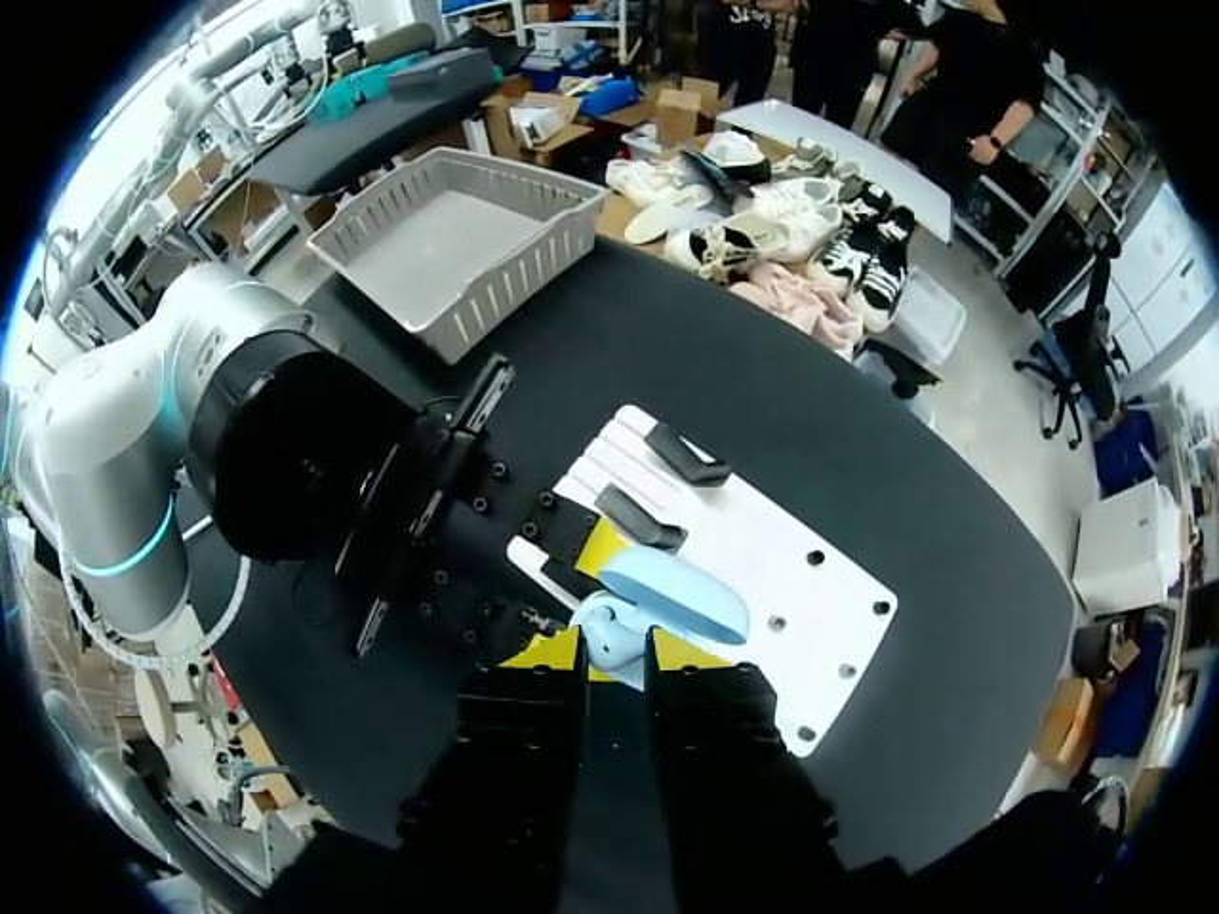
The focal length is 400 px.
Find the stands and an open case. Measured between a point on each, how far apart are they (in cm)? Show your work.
Stands: pixel (680, 457), depth ≈ 29.7 cm
Open case: pixel (644, 606), depth ≈ 11.4 cm
Offset across the image ≈ 6.6 cm
Depth offset = 29.7 − 11.4 = 18.3 cm
Distance = √(offset across the image² + depth offset²) = √(6.6² + 18.3²) = 19.5 cm
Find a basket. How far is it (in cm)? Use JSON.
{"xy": [498, 288], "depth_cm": 33.3}
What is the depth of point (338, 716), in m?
0.256
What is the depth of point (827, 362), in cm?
36.0
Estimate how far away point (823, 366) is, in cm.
35.8
